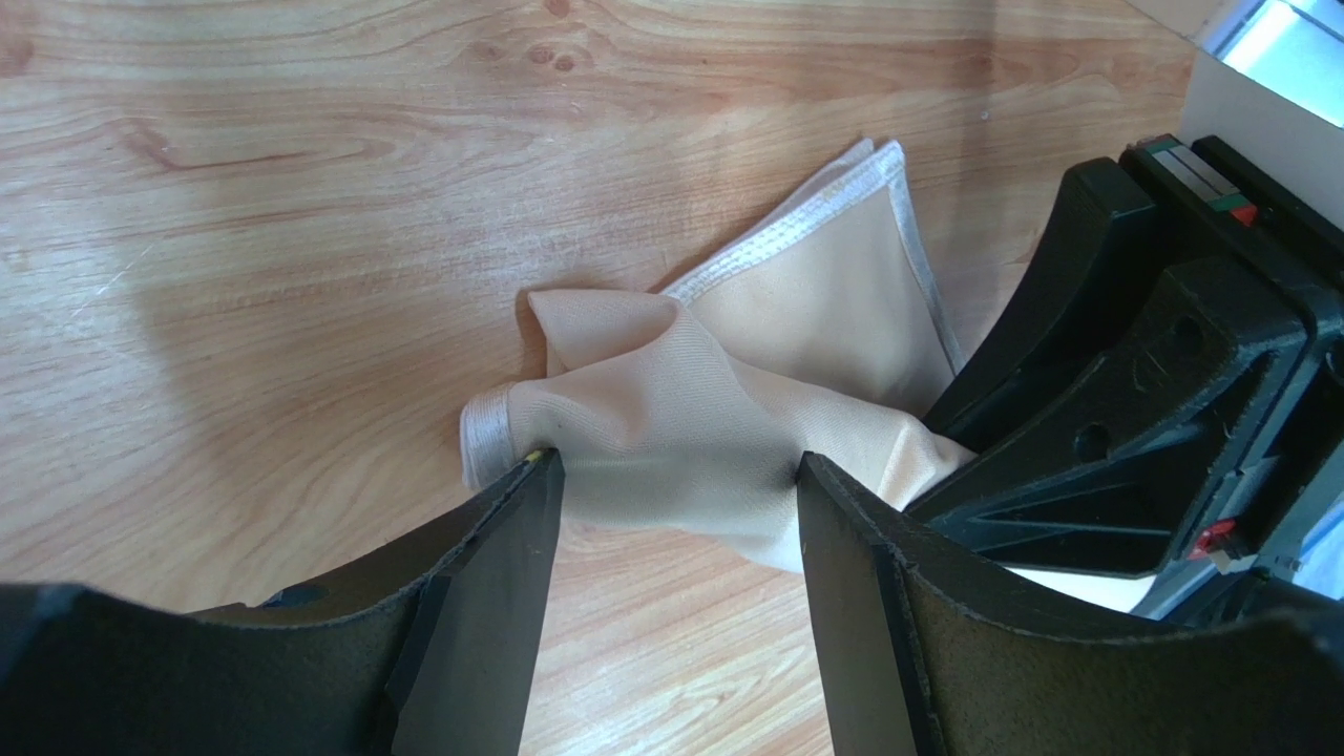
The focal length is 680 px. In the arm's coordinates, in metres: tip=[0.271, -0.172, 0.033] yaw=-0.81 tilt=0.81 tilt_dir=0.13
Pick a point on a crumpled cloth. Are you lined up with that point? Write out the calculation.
Crumpled cloth: pixel (694, 402)
Spot straight below the gripper: (676, 470)
Gap right in the image ≈ 0.005 m
Gap up in the image ≈ 0.014 m
Image right, in the arm's axes = (cos(yaw), sin(yaw)) = (cos(-0.81), sin(-0.81)) = (0.689, -0.724)
Image up, in the arm's axes = (-sin(yaw), cos(yaw)) = (0.724, 0.689)
Move = gap right × image right + gap up × image up = 0.005 × (0.689, -0.724) + 0.014 × (0.724, 0.689) = (0.014, 0.006) m
New position = tip + move = (0.271, -0.172) + (0.014, 0.006) = (0.285, -0.166) m
Length of the move = √(0.014² + 0.006²) = 0.015 m
Lined up (within 0.02 m)? 0.015 < 0.02, so yes
